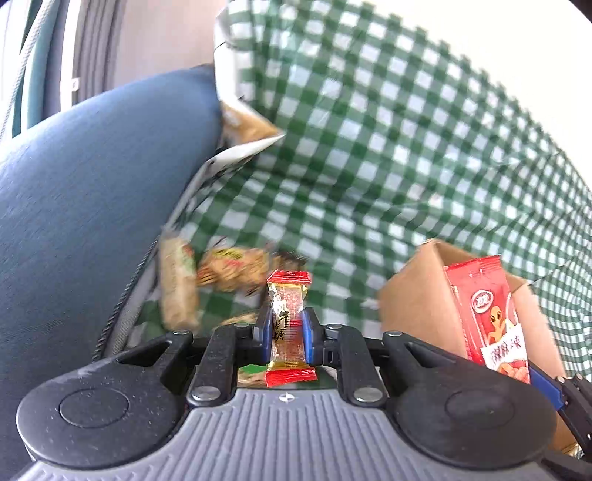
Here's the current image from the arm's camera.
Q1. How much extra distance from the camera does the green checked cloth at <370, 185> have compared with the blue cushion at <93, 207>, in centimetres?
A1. approx. 33.6 cm

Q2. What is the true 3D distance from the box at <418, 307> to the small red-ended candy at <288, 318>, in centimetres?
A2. approx. 22.2 cm

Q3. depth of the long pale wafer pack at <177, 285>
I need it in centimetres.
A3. approx. 26.0 cm

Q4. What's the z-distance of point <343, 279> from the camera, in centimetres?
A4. approx. 41.1 cm

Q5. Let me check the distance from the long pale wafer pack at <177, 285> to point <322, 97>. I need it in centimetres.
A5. approx. 37.7 cm

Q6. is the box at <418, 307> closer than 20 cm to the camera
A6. no

